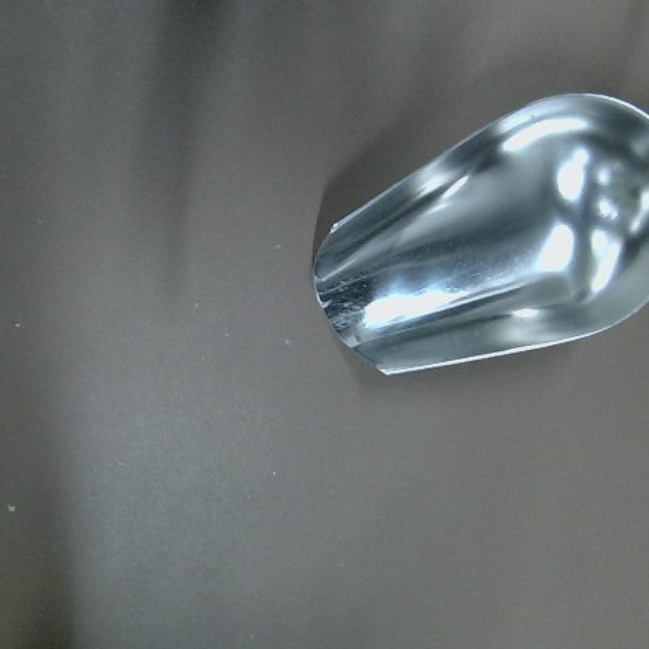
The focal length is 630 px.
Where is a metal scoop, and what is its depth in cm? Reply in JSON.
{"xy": [526, 240], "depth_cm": 26.1}
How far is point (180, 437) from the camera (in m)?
0.286
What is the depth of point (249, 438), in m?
0.290
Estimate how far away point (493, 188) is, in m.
0.255
